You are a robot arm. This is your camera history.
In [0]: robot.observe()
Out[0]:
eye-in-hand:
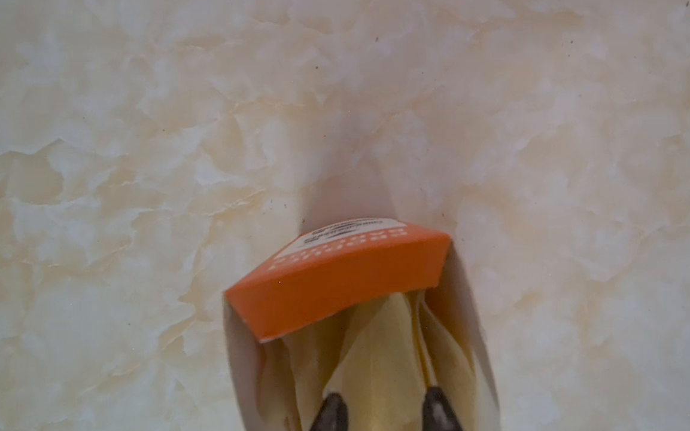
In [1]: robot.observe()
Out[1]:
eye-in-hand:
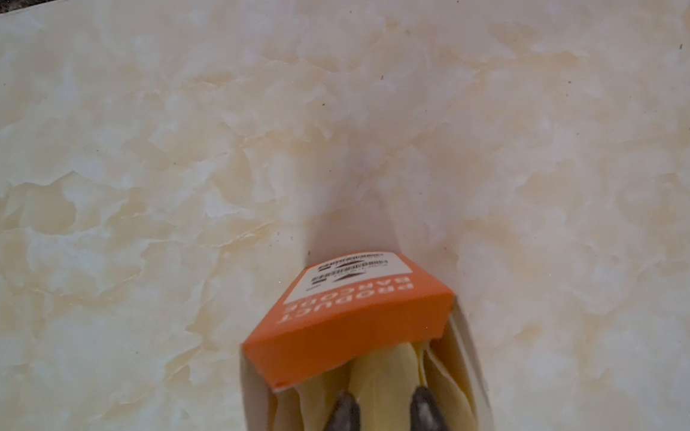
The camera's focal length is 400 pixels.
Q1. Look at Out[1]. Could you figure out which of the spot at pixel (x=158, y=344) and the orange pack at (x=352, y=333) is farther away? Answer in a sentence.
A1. The farther one is the spot at pixel (x=158, y=344).

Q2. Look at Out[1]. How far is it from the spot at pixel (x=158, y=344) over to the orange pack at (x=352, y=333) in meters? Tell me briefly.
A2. Just about 0.16 m.

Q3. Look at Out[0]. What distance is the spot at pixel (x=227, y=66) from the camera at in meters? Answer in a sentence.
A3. The depth is 0.21 m.

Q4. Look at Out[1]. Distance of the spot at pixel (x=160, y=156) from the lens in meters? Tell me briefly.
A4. Roughly 0.22 m from the viewpoint.

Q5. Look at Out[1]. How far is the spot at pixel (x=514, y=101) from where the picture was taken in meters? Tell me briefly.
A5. 0.20 m.

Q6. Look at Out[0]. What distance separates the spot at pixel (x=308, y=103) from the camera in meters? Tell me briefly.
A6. Looks like 0.21 m.

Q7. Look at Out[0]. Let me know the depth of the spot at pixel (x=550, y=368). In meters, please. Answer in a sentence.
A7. The camera is 0.20 m from the spot at pixel (x=550, y=368).

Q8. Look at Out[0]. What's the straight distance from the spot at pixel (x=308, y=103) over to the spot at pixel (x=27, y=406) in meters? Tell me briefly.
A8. Looks like 0.20 m.

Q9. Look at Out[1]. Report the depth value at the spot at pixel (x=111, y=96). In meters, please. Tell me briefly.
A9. About 0.22 m.

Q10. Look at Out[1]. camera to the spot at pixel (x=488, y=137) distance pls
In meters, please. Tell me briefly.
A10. Roughly 0.21 m from the viewpoint.

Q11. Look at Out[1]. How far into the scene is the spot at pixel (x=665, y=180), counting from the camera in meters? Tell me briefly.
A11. 0.20 m or so.

